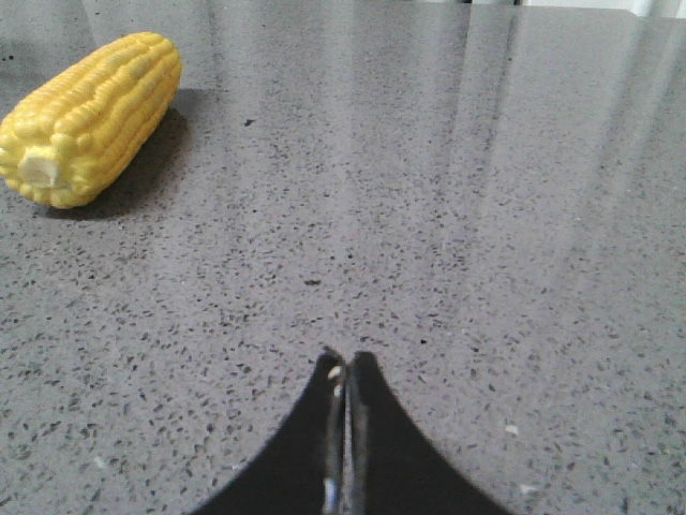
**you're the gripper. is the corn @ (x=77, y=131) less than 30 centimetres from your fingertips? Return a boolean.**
True

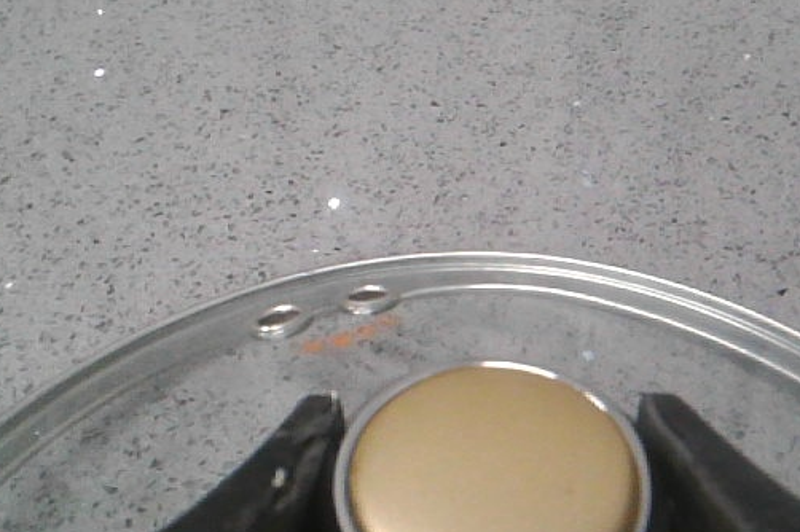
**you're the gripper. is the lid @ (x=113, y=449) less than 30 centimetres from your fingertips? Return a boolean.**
True

